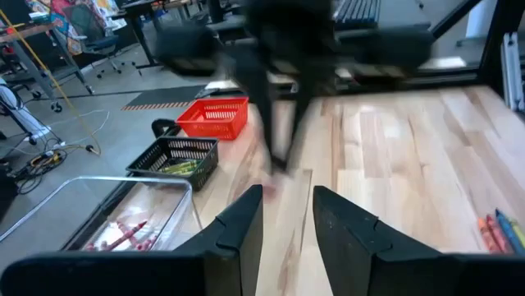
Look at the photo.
**Question:** To keep away from the blue crayon at (505, 225), should the gripper head left or head right?
**Answer:** left

**Question:** Based on the image, should the gripper go left or right to approach the orange crayon at (490, 243)?
**Answer:** right

